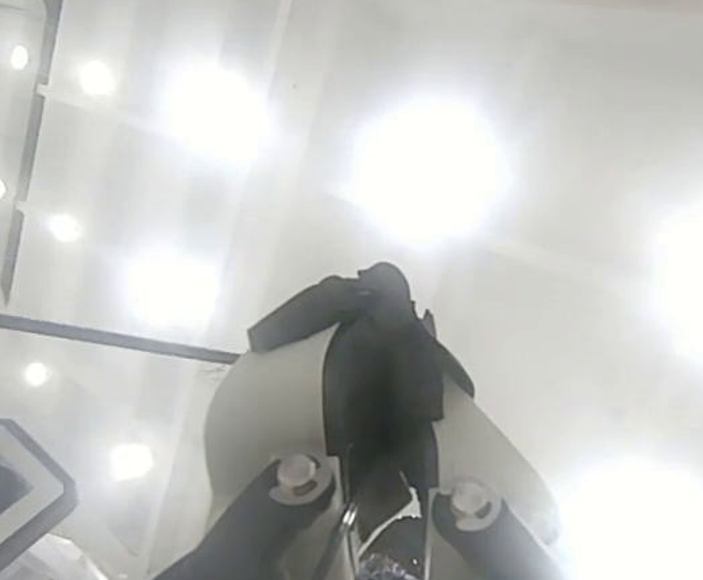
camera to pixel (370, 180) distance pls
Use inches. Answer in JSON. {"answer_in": 127.7}
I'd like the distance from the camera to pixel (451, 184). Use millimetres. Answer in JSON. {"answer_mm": 2891}
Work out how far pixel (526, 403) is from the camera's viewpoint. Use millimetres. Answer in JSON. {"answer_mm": 2724}
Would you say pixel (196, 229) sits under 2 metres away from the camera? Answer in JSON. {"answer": false}
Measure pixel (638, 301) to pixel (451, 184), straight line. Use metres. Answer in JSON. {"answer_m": 1.015}
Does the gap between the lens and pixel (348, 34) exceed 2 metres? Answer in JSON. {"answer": true}
